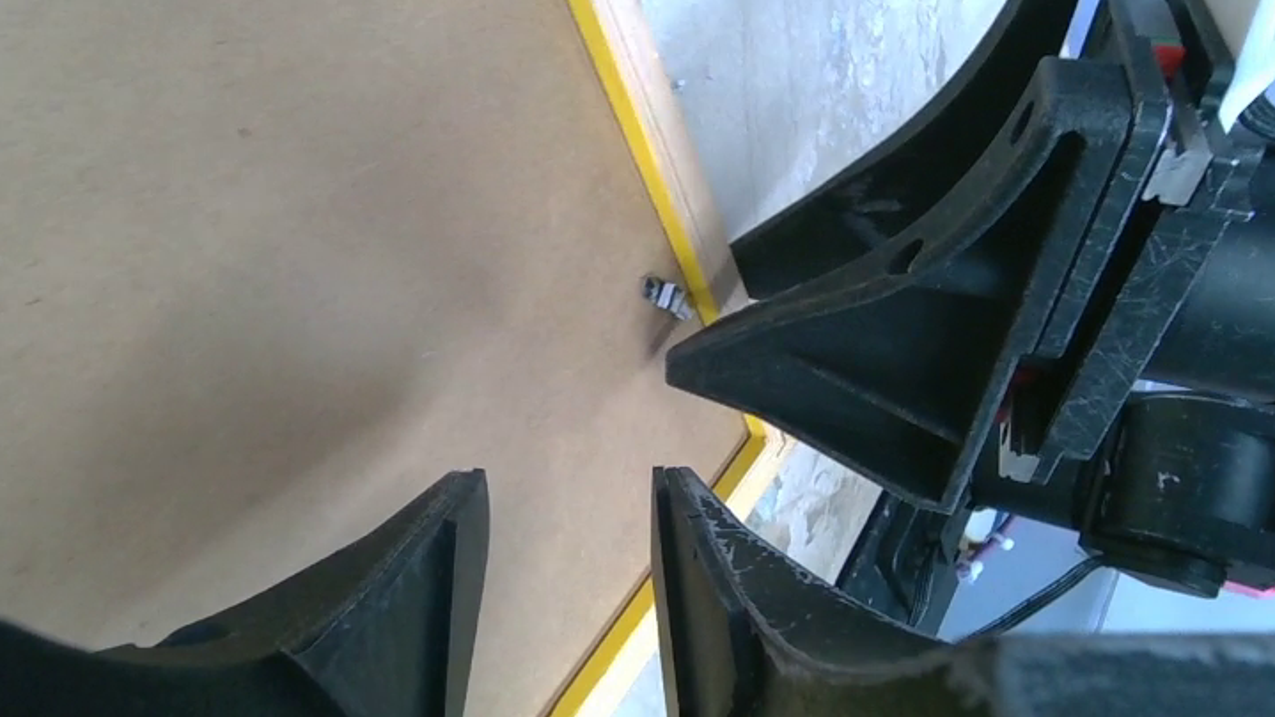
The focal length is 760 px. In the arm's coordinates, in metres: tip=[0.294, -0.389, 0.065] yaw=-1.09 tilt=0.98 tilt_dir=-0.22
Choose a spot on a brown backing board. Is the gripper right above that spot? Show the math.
Brown backing board: pixel (258, 244)
Spot straight below the gripper: (445, 444)
Offset right in the picture ≈ -0.041 m
Offset up in the picture ≈ 0.046 m
Picture right, in the arm's axes = (cos(yaw), sin(yaw)) = (cos(-1.09), sin(-1.09)) = (0.462, -0.887)
Picture up, in the arm's axes = (-sin(yaw), cos(yaw)) = (0.887, 0.462)
Move = offset right * picture right + offset up * picture up = -0.041 * (0.462, -0.887) + 0.046 * (0.887, 0.462) = (0.022, 0.058) m
Target = tip + move = (0.294, -0.389) + (0.022, 0.058) = (0.316, -0.331) m
Distance to move = sqrt(0.022^2 + 0.058^2) = 0.062 m
Lined up (within 0.02 m)? 0.062 >= 0.02, so no
